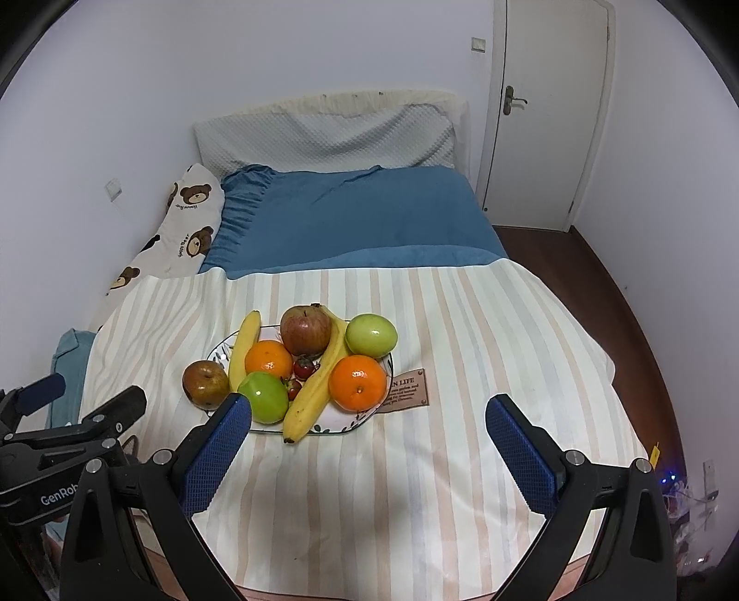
Please tell me the depth of the patterned plate at (x=218, y=352) as seen from the camera.
A) 0.808 meters
B) 0.376 meters

B) 0.376 meters

Estimate the distance from the camera to the red apple at (x=305, y=330).
A) 0.183 meters
B) 0.320 meters

B) 0.320 meters

Order the brownish apple at (x=206, y=384) and pixel (x=499, y=129) by distance to the camera: which is closest?
A) pixel (x=499, y=129)
B) the brownish apple at (x=206, y=384)

B) the brownish apple at (x=206, y=384)

Between the door at (x=544, y=115) and the brown label at (x=409, y=389), what's closest to the camera?
A) the brown label
B) the door

A) the brown label

